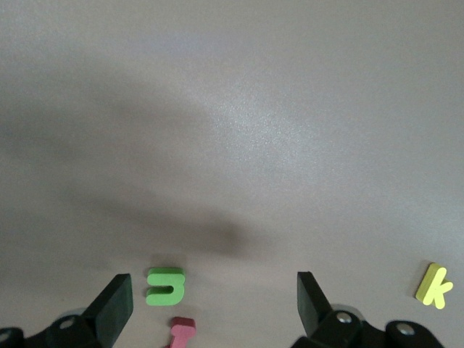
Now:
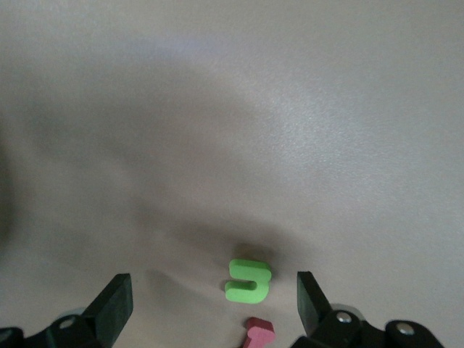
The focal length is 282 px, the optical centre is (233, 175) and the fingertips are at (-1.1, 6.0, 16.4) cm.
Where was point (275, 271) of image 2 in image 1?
[193, 273]
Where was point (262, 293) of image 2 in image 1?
[178, 295]
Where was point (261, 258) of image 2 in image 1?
[177, 264]
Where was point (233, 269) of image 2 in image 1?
[150, 277]
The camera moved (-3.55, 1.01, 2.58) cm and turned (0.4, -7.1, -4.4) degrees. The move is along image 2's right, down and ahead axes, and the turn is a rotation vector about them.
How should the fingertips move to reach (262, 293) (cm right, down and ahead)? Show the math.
Match in image 1: (178, 295)
Lens distortion: small
With the camera's turn undone = (178, 295) rotated by (-0.4, 7.1, 4.4) degrees = (205, 292)
Disparity in x = 205 - 262 = -57 px
Pixels from centre = 205 - 233 = -28 px
Depth = (focal length * move right - pixels from centre * move ahead) / disparity = (282 * (-3.55) - (-28) * 2.58) / (-57) = (-1001.1 - (-72.24)) / (-57) = -928.86 / (-57) = 16.3 cm
Right of the camera = (x - centre x) * depth / focal length = (262 - 233) * 16.3 / 282 = 1.7 cm
Down from the camera = (y - centre y) * depth / focal length = (293 - 175) * 16.3 / 282 = 6.8 cm
From the fingertips = (right, down, depth) - fingertips = (1.7, 6.8, 16.3) - (-1.1, 6.0, 16.4) = (2.8, 0.8, -0.1) cm
Between the fingers? maybe
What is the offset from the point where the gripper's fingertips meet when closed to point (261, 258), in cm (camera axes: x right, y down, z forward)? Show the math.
Match in image 1: (177, 264)
Lens distortion: small
With the camera's turn undone = (177, 264) rotated by (-0.4, 7.1, 4.4) degrees = (206, 261)
Disparity in x = 206 - 261 = -55 px
Pixels from centre = 206 - 233 = -27 px
Depth = (focal length * move right - pixels from centre * move ahead) / disparity = (282 * (-3.55) - (-27) * 2.58) / (-55) = (-1001.1 - (-69.66)) / (-55) = -931.44 / (-55) = 16.9 cm
Right of the camera = (x - centre x) * depth / focal length = (261 - 233) * 16.9 / 282 = 1.7 cm
Down from the camera = (y - centre y) * depth / focal length = (258 - 175) * 16.9 / 282 = 5.0 cm
From the fingertips = (right, down, depth) - fingertips = (1.7, 5.0, 16.9) - (-1.1, 6.0, 16.4) = (2.8, -1.0, 0.5) cm
Between the fingers? maybe
